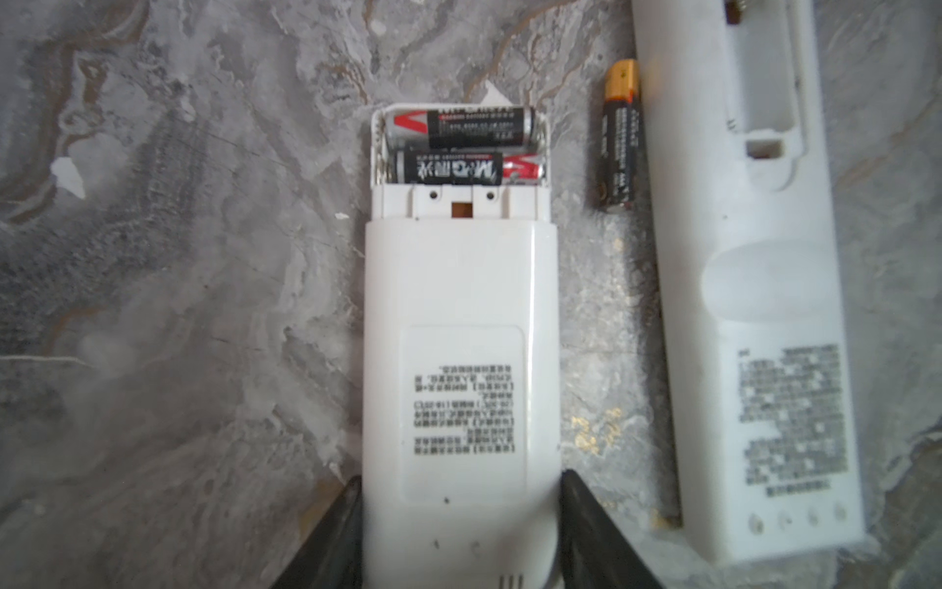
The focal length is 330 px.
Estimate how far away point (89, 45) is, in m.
0.099
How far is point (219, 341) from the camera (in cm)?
9.8
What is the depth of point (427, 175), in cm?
9.3
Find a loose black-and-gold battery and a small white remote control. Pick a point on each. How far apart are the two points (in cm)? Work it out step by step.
Loose black-and-gold battery: pixel (619, 138), depth ≈ 10.2 cm
Small white remote control: pixel (459, 332), depth ≈ 8.6 cm
Difference in the image plane ≈ 7.4 cm
Depth difference = 10.2 − 8.6 = 1.6 cm
Total distance = √(difference in the image plane² + depth difference²) = √(7.4² + 1.6²) = 7.6 cm
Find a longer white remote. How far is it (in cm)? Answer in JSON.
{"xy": [754, 305], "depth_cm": 9.2}
